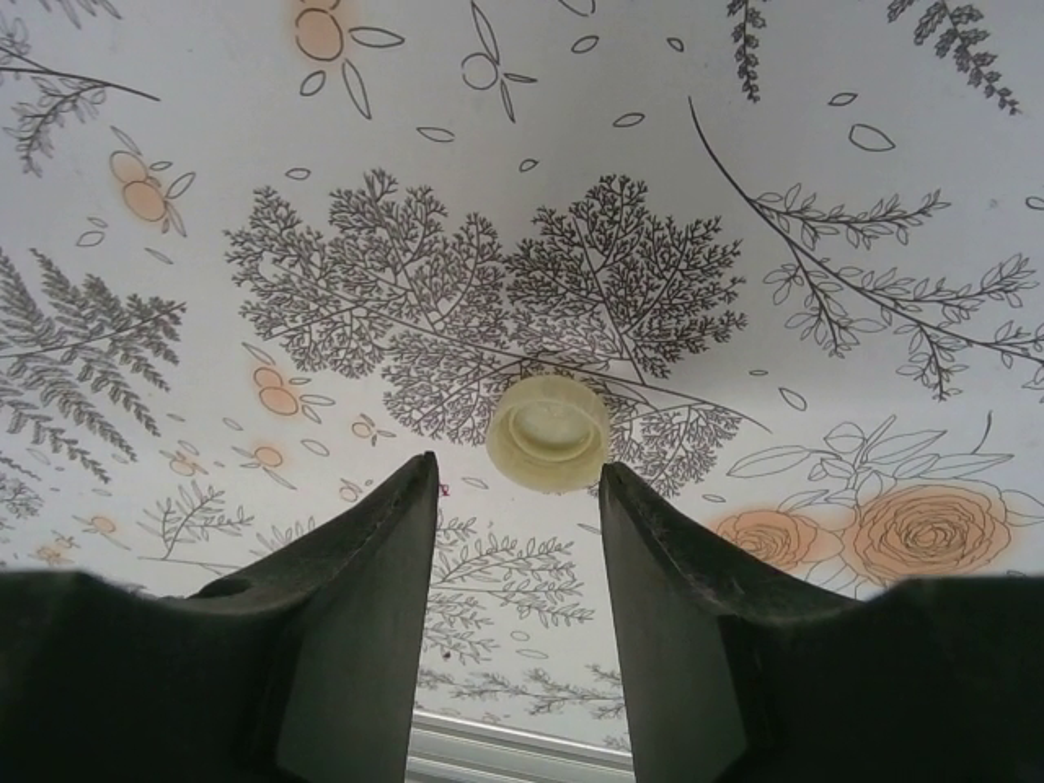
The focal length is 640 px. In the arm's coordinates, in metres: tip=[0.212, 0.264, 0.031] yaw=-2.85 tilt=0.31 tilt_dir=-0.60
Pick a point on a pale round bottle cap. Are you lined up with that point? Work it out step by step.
Pale round bottle cap: pixel (548, 428)
Where the gripper would land: (534, 418)
Error right in the picture ≈ 0.004 m
Error up in the picture ≈ -0.003 m
Picture right, in the arm's axes = (cos(yaw), sin(yaw)) = (cos(-2.85), sin(-2.85)) = (-0.958, -0.287)
Picture up, in the arm's axes = (-sin(yaw), cos(yaw)) = (0.287, -0.958)
Move = error right × picture right + error up × picture up = 0.004 × (-0.958, -0.287) + (-0.003) × (0.287, -0.958) = (-0.005, 0.002) m
Goal = tip + move = (0.212, 0.264) + (-0.005, 0.002) = (0.207, 0.266) m
Distance to move = √((-0.005)² + 0.002²) = 0.005 m
Lined up (within 0.02 m)? 0.005 < 0.02, so yes
